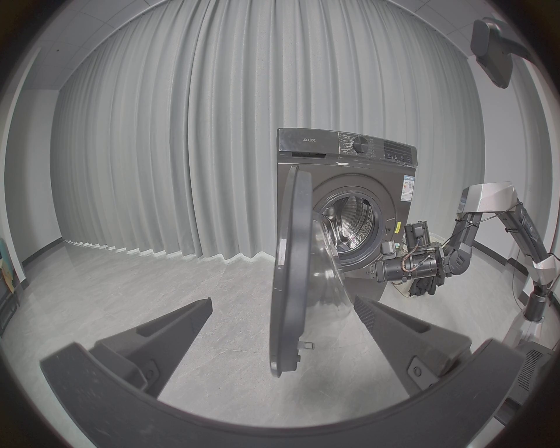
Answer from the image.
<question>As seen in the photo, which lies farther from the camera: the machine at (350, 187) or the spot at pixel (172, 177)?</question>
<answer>the spot at pixel (172, 177)</answer>
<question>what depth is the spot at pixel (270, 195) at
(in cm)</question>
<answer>105.6 cm</answer>
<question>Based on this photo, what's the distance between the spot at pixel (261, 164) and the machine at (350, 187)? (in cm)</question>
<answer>66.3 cm</answer>
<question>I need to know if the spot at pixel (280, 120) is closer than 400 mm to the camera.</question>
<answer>no</answer>
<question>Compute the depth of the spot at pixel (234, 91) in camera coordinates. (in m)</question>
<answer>0.799 m</answer>
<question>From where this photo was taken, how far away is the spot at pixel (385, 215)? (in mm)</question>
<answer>565 mm</answer>
